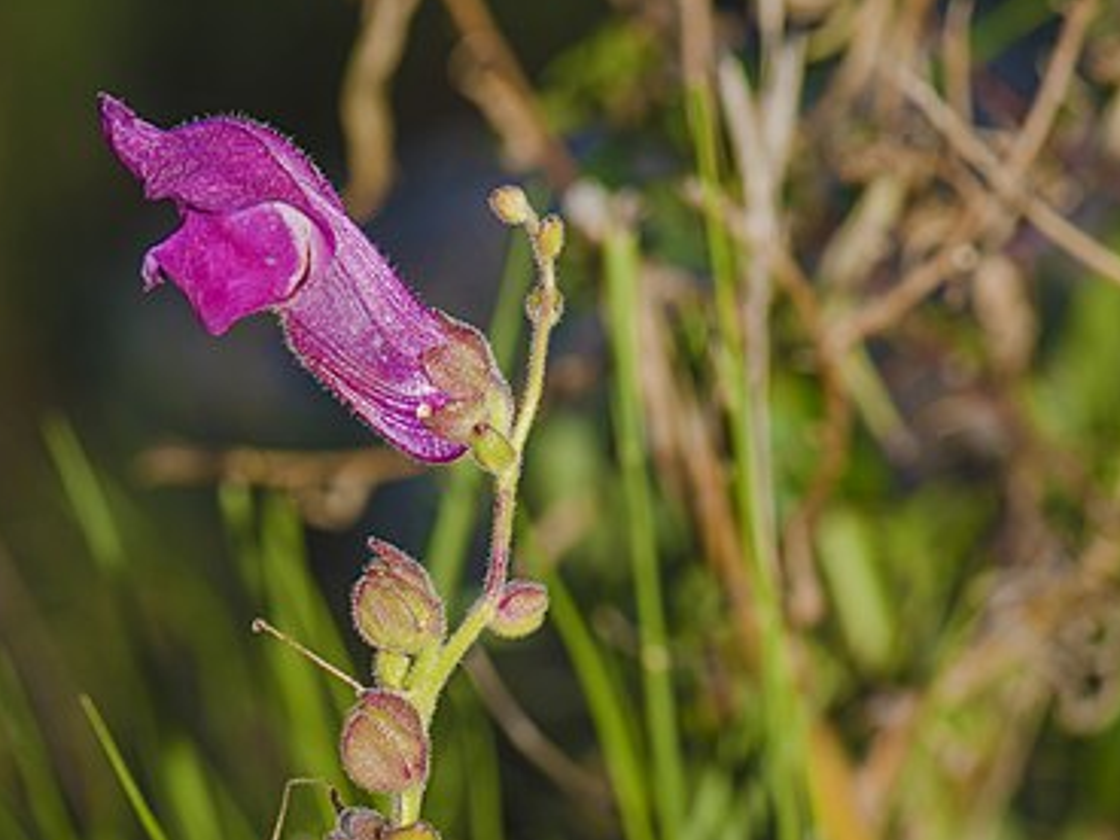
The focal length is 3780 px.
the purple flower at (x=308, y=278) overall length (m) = 0.041
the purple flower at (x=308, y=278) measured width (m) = 0.014
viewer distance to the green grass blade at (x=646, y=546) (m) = 0.396
